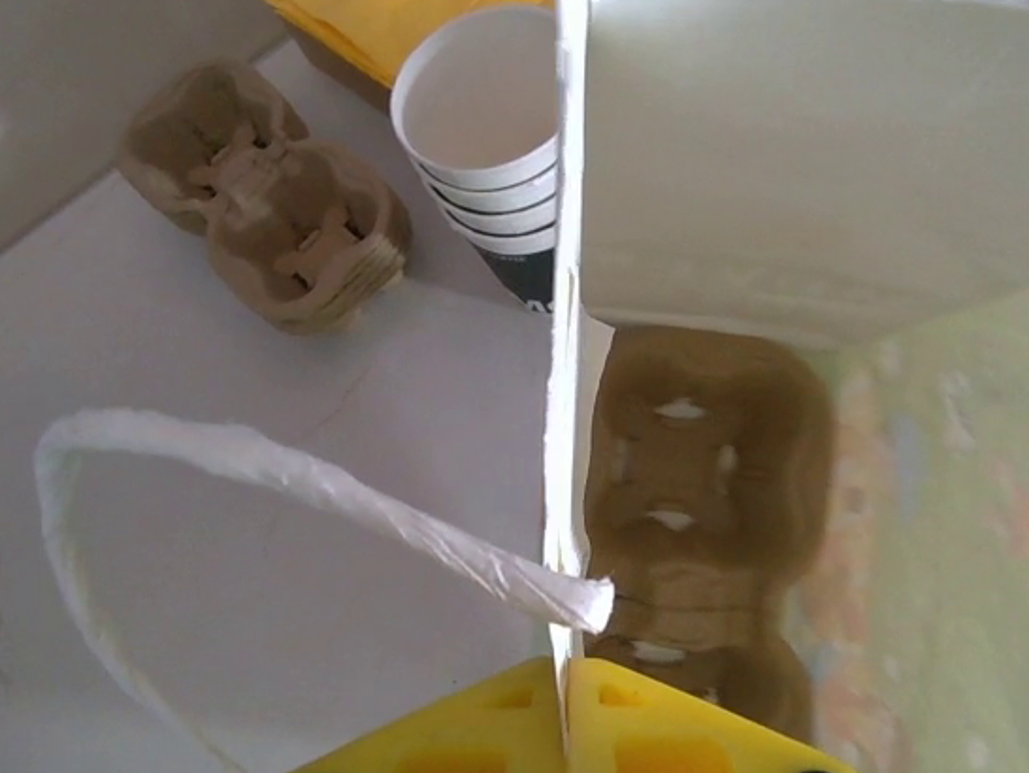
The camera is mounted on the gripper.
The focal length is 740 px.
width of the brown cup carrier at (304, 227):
0.09 m.
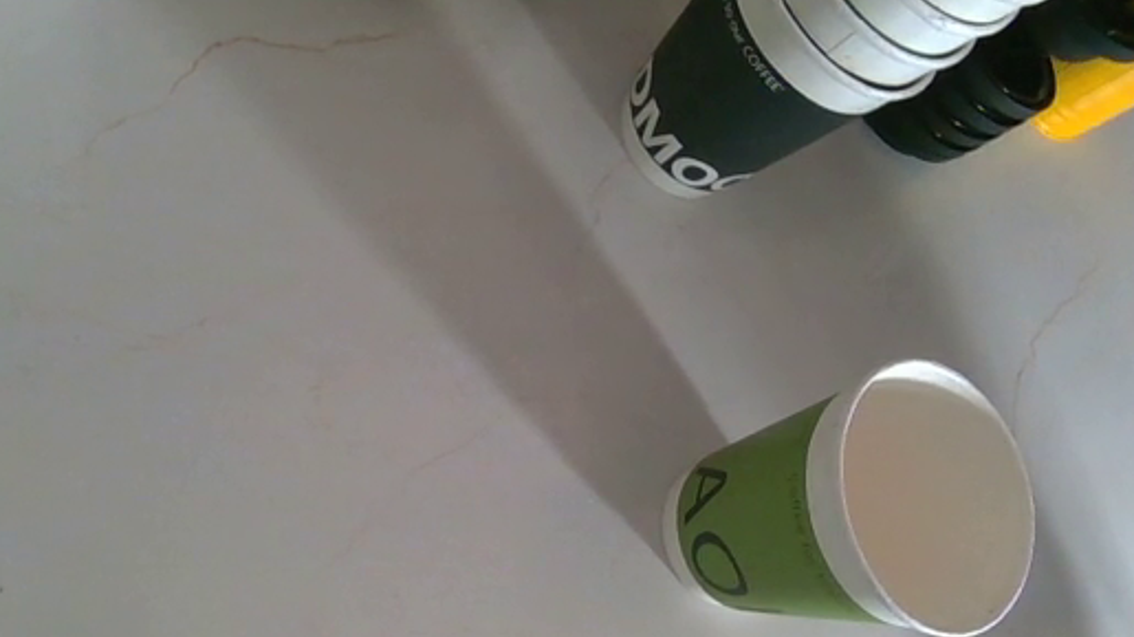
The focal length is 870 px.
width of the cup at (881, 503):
0.08 m.
